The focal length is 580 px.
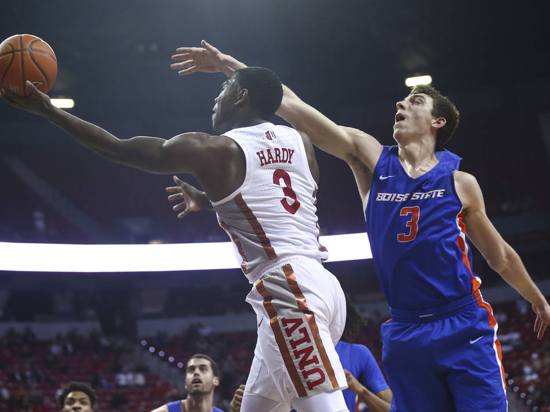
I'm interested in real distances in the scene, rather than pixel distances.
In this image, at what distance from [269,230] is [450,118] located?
1.31 metres

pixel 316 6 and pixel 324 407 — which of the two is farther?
pixel 316 6

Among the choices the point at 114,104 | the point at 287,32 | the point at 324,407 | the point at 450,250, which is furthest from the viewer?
the point at 114,104

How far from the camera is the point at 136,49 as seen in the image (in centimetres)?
1628

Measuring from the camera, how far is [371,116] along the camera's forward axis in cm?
1972

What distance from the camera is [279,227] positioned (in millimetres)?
2587

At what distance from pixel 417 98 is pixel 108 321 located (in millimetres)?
18937

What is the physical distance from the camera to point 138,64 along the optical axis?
16886mm

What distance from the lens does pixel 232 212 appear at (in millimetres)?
2588

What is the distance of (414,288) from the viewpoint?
8.88 feet

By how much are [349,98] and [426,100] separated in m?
16.7

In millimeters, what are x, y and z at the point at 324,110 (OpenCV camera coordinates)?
(1620, -3099, 18868)

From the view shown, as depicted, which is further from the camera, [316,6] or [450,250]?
[316,6]

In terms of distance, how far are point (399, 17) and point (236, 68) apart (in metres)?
13.1

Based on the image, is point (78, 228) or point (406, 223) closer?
point (406, 223)

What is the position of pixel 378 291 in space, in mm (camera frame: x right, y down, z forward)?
(3878, 3175, 21665)

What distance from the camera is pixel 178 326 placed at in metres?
20.3

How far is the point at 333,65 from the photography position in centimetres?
1733

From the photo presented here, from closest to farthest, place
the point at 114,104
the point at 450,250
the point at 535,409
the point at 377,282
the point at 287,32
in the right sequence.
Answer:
the point at 450,250, the point at 535,409, the point at 287,32, the point at 114,104, the point at 377,282

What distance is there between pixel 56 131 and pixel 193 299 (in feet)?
25.0

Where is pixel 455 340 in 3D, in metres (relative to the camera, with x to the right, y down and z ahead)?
(0.80, 0.60, 2.57)

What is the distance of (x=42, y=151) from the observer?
1909 cm

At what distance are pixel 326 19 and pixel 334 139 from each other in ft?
42.1
